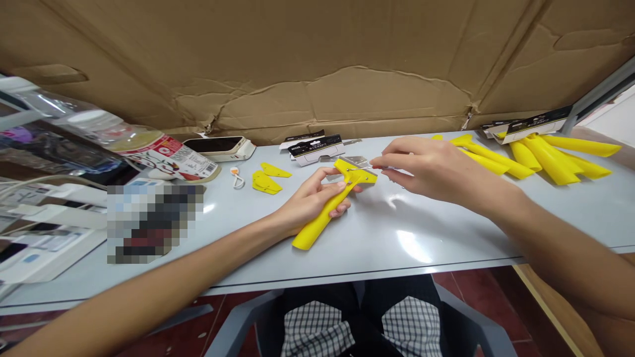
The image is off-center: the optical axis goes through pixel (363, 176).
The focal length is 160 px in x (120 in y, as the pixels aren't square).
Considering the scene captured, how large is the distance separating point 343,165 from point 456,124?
0.38 meters

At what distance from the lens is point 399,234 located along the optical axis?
0.24 meters

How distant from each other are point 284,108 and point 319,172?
255mm

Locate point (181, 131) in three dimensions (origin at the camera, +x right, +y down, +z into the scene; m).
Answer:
(-0.450, -0.149, 0.394)

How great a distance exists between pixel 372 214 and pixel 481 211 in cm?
15.5

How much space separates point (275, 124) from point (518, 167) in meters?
0.54

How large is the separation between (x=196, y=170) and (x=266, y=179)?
13.2cm

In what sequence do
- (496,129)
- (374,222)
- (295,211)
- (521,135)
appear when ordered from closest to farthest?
(295,211)
(374,222)
(521,135)
(496,129)

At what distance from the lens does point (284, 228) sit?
0.21 metres

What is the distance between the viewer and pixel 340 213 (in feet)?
0.80

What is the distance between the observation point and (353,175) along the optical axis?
27.2 centimetres

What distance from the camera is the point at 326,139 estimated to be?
1.101ft

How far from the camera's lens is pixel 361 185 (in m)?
0.31

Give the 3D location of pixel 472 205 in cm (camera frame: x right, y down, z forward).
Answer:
(11.2, 3.8, 16.3)

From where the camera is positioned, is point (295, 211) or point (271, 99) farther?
point (271, 99)

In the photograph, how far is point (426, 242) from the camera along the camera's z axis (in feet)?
0.77

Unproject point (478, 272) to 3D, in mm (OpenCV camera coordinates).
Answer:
(578, 643, 804)

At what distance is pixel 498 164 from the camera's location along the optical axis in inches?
12.51

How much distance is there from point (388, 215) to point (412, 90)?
0.36 m

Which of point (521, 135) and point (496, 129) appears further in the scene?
point (496, 129)

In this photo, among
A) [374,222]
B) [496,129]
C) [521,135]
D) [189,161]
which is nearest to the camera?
[374,222]

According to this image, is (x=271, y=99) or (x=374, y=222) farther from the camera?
(x=271, y=99)

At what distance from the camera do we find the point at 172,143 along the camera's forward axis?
28.7 centimetres
